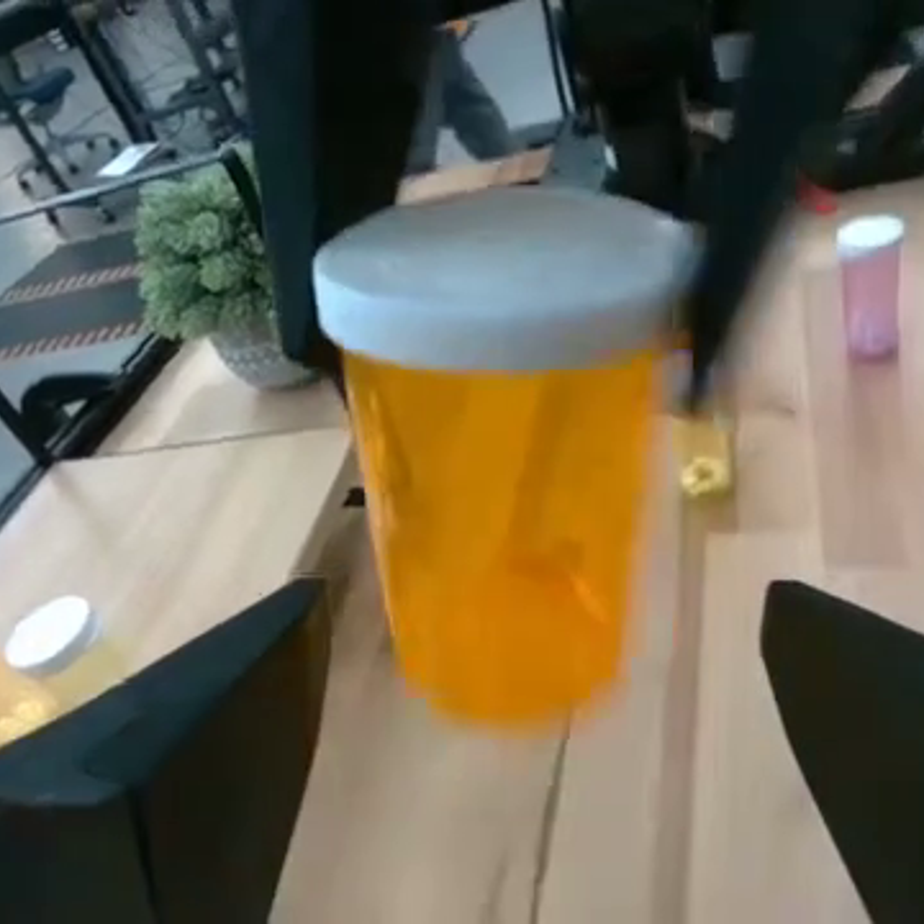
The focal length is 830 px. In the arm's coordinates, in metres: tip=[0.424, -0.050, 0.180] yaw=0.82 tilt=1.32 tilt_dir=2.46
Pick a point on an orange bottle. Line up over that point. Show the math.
Orange bottle: pixel (519, 463)
Going straight down, the gripper lands at: (551, 615)
Error right in the image ~ 0.002 m
Error up in the image ~ -0.005 m (as if seen from straight overhead; perspective puts the point's pixel above the landing spot)
Image right, in the arm's axes = (cos(yaw), sin(yaw)) = (cos(0.82), sin(0.82)) = (0.682, 0.731)
Image up, in the arm's axes = (-sin(yaw), cos(yaw)) = (-0.731, 0.682)
Move = error right * image right + error up * image up = 0.002 * (0.682, 0.731) + (-0.005) * (-0.731, 0.682) = (0.005, -0.002) m
Target = tip + move = (0.424, -0.050) + (0.005, -0.002) = (0.429, -0.052) m
Length of the move = sqrt(0.005**2 + (-0.002)**2) = 0.005 m
Already lined up (within 0.02 m)? 0.005 < 0.02, so yes
